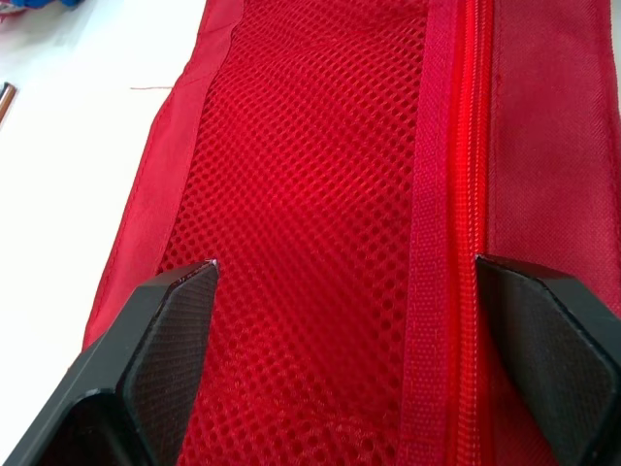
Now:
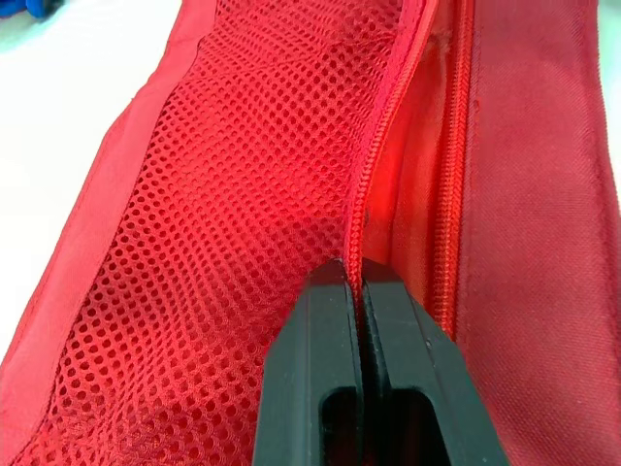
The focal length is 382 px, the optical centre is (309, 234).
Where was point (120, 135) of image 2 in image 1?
[172, 123]
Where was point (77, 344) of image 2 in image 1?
hidden
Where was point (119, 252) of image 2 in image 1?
[188, 226]
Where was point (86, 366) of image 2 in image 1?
hidden
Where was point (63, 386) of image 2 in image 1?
hidden
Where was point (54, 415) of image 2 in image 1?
hidden
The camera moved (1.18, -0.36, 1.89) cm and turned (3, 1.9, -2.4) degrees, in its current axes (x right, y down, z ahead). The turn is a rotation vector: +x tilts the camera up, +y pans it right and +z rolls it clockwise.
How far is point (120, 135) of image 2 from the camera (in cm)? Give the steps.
Same point in image 1: (172, 123)
Lens distortion: small
With the camera's turn undone = (172, 123) rotated by (-3, -1.9, 2.4) degrees = (164, 137)
Parallax in x = 164 − 120 = 44 px
Pixels from centre = 164 − 309 = -145 px
Depth = (focal length × move right − pixels from centre × move ahead) / parallax = (382 × 1.18 − (-145) × 1.89) / 44 = (450.76 − (-274.05)) / 44 = 724.81 / 44 = 16.5 cm
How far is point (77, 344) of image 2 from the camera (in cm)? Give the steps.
Same point in image 1: hidden, so can't triangulate
Estimated depth ≈ 11.5 cm
